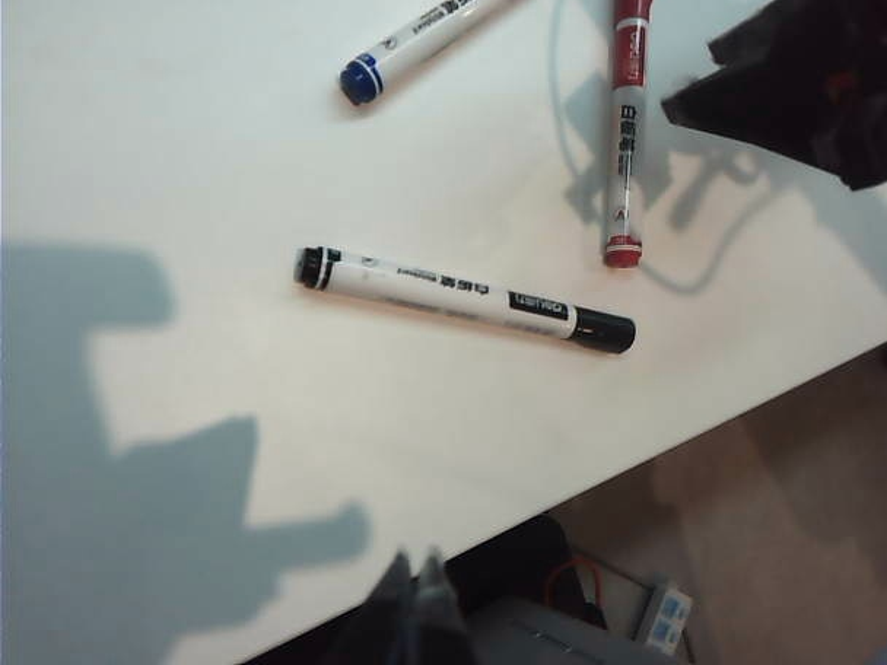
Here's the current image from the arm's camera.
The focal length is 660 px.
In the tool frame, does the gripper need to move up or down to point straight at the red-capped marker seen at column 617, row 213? Down.
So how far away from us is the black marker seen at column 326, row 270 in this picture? 23.5 centimeters.
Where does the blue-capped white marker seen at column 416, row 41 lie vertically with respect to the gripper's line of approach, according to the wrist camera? 4.8 centimeters up.
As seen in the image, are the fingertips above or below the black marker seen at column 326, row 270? Below.
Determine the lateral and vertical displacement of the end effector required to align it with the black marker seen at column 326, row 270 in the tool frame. 4.7 centimeters left and 2.0 centimeters down.
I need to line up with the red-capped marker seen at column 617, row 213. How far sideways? 6.9 centimeters right.
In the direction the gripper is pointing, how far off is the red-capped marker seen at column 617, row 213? 21.9 centimeters.
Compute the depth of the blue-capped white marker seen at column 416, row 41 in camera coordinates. 26.1 centimeters.
